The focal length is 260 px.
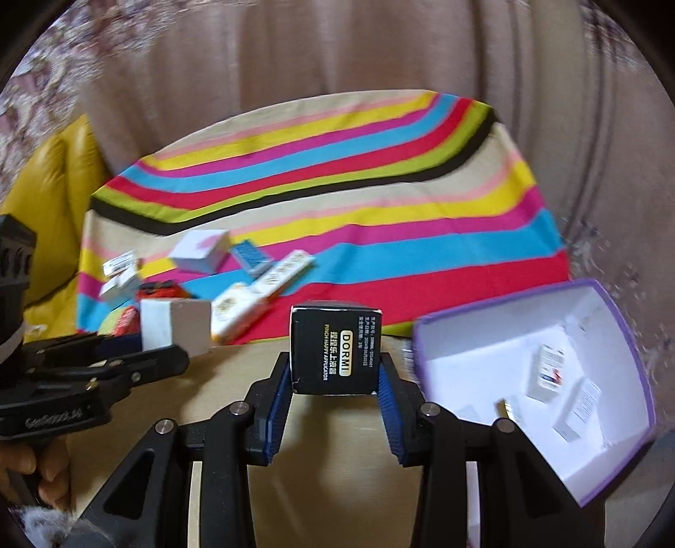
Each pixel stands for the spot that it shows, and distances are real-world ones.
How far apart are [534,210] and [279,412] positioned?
0.427 m

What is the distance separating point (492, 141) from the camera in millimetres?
342

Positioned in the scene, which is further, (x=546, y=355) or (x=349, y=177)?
(x=349, y=177)

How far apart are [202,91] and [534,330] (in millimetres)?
890

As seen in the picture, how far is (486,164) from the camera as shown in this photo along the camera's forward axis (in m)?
0.367

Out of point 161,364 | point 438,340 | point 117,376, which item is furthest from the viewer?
point 438,340

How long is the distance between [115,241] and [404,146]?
664 mm

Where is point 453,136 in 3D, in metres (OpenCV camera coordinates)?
(0.249, -0.321, 0.426)

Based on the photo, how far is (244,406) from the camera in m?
0.076

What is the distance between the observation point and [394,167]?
489 mm

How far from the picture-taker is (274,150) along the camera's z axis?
1.915 feet

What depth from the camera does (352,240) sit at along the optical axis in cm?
34.3

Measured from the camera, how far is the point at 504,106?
1.364 feet

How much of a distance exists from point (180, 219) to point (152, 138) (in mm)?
331

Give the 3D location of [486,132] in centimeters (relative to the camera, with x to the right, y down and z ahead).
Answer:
(28.0, -29.1, 34.8)

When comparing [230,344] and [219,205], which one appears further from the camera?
[219,205]

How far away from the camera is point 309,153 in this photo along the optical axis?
0.565 meters
